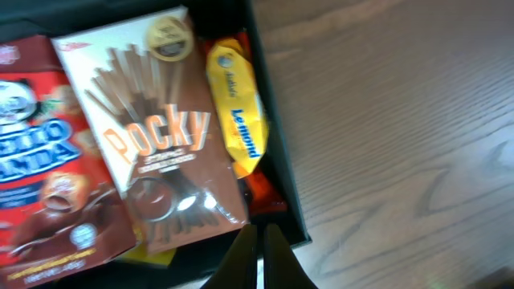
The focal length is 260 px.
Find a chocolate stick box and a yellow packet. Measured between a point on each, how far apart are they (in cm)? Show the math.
Chocolate stick box: pixel (132, 60), depth ≈ 14.9 cm
Yellow packet: pixel (242, 116), depth ≈ 15.9 cm
Offset across the image ≈ 7.0 cm
Depth offset = 15.9 − 14.9 = 1.0 cm
Straight-line distance = √(offset across the image² + depth offset²) = √(7.0² + 1.0²) = 7.1 cm
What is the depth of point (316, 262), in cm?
28.2
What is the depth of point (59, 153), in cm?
15.0
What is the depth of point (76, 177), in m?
0.153
